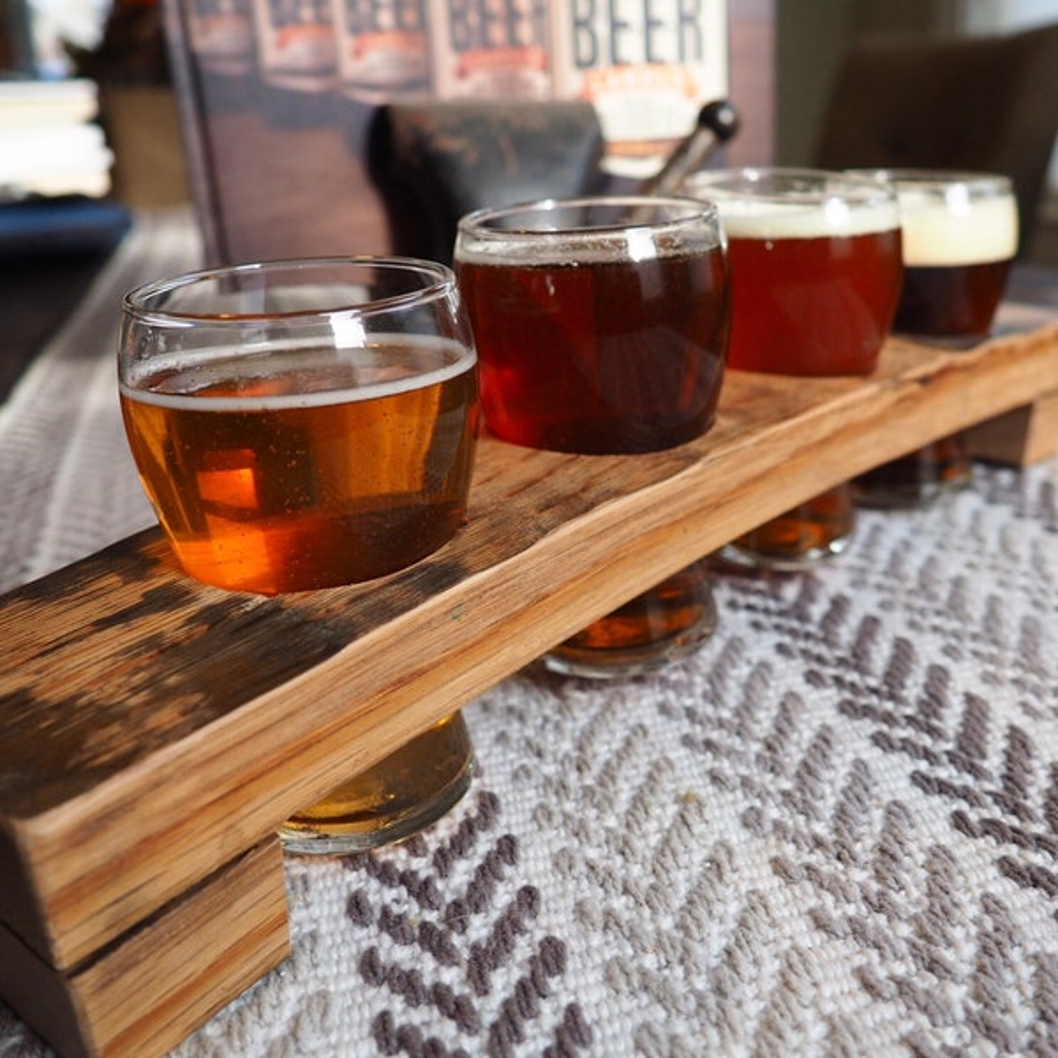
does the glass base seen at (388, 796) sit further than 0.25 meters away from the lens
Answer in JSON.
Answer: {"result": true}
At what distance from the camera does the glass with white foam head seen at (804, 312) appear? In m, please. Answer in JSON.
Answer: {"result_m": 0.407}
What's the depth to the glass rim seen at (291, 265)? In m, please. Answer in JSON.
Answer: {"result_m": 0.336}
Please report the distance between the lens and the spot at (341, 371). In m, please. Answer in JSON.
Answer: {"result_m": 0.304}
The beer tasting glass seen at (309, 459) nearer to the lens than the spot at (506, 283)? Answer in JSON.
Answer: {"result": true}
